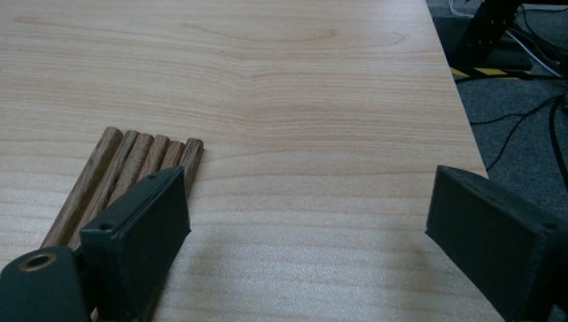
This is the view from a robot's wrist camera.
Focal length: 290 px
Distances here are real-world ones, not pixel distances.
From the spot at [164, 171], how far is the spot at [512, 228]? Around 0.088 m.
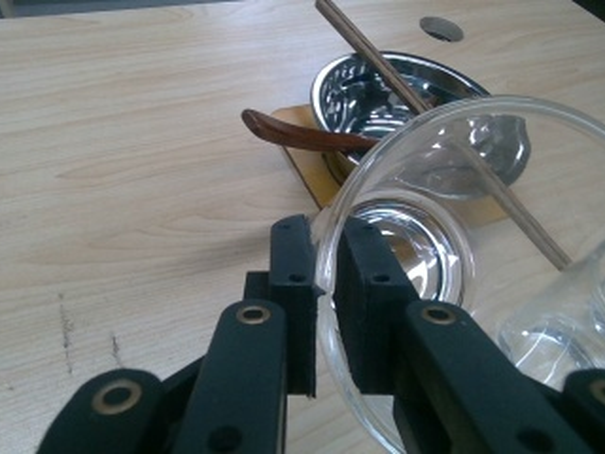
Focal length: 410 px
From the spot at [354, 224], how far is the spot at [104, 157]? Around 0.207 m.
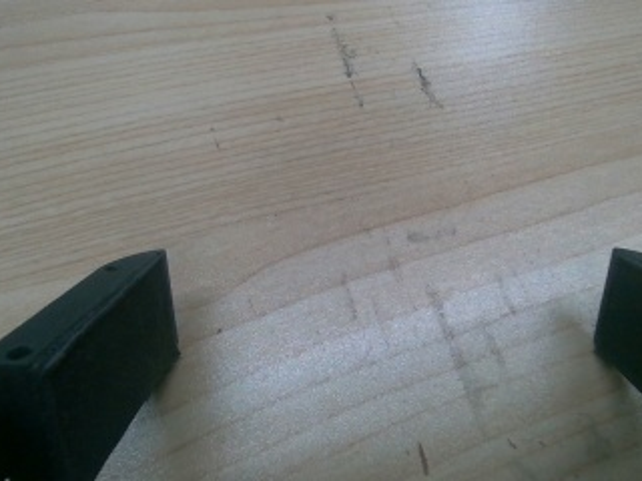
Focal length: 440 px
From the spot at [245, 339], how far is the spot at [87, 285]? Around 0.037 m.
